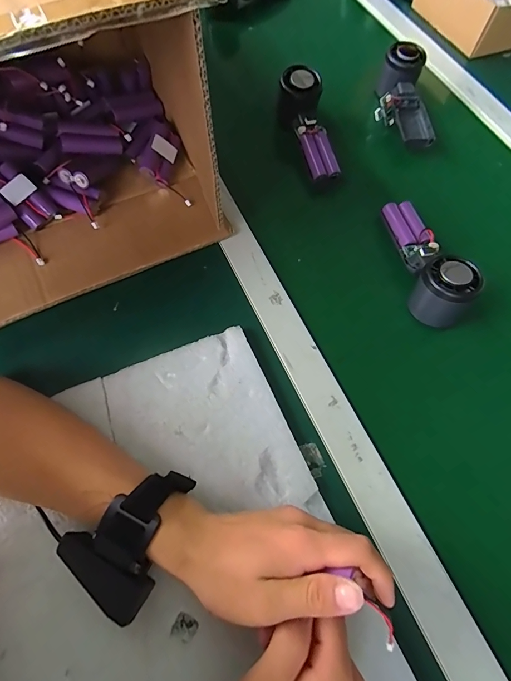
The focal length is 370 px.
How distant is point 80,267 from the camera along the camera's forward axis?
38.7cm

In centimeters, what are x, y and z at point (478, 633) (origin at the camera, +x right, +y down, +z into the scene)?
(16.7, 22.1, 27.5)

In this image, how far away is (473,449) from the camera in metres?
0.517

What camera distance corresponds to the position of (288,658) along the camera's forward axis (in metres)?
0.204

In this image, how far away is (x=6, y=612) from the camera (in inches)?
10.17

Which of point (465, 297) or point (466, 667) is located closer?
point (466, 667)

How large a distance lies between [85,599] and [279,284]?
0.324 metres

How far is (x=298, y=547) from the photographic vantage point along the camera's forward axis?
0.220m

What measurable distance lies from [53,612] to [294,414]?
0.767 feet

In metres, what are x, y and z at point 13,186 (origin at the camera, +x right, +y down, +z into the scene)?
(-0.255, -0.162, 0.385)

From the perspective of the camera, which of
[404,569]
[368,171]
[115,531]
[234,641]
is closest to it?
[115,531]

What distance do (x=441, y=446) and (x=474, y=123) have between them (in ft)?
1.539

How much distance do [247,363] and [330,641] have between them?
0.212 metres

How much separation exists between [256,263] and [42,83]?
0.290m

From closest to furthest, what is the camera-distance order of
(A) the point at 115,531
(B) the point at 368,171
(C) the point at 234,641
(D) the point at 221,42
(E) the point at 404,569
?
(A) the point at 115,531
(C) the point at 234,641
(E) the point at 404,569
(B) the point at 368,171
(D) the point at 221,42

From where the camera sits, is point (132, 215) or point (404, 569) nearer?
point (404, 569)

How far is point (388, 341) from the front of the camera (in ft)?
2.095

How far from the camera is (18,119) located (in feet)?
1.266

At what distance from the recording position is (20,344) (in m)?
0.370

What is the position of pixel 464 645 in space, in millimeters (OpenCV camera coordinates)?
(156, 227, 272)

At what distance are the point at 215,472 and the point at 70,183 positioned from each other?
0.347 meters

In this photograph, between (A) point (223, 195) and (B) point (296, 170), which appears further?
(B) point (296, 170)

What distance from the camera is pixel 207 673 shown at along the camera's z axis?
260 mm
